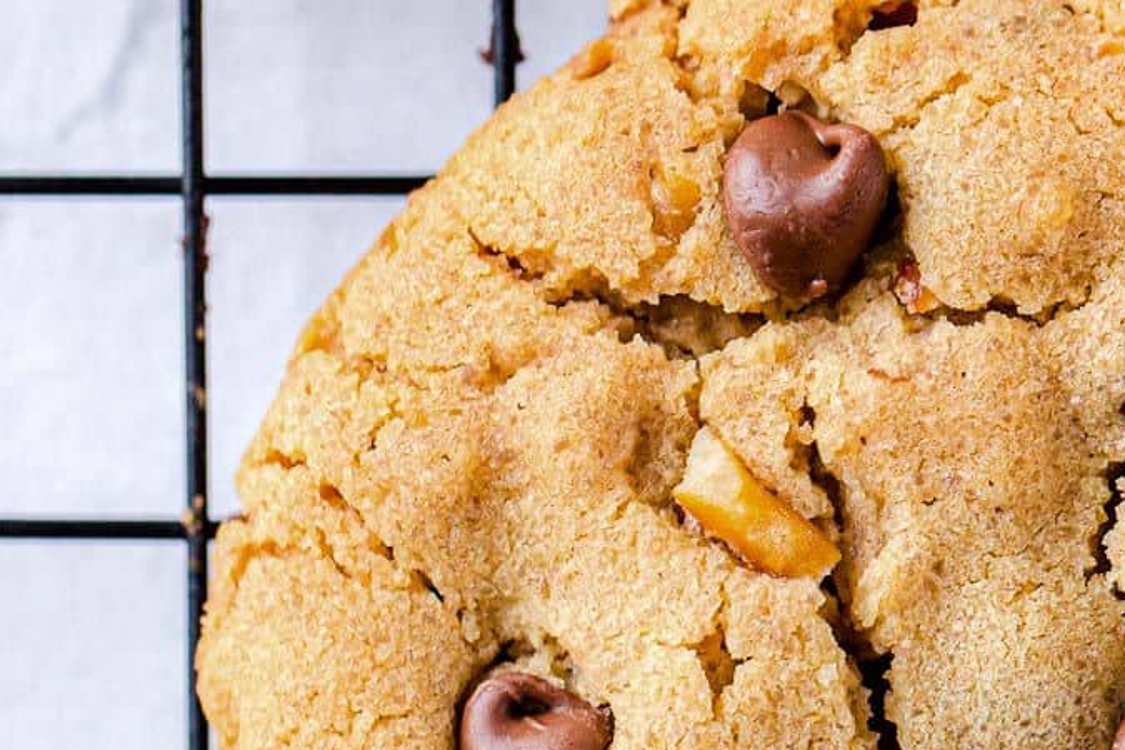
How far off is the cookie at 994,690 from whoever took this picture?

about 23.6 centimetres

Tell me the distance between the chocolate chip at 805,202 and the cookie at 994,690.

about 3.1 centimetres

Please report the distance between the lens and the chocolate chip at 805,202.

about 23.2 centimetres

depth from camera for the spot at 499,499

about 23.7 centimetres

Estimate the camera's range to the spot at 1032,717.

about 23.6 centimetres

Could you estimate how far the spot at 899,597 is from the camera?

about 23.5 centimetres

How far is it from the spot at 499,499 over to the spot at 899,597?

about 2.4 centimetres

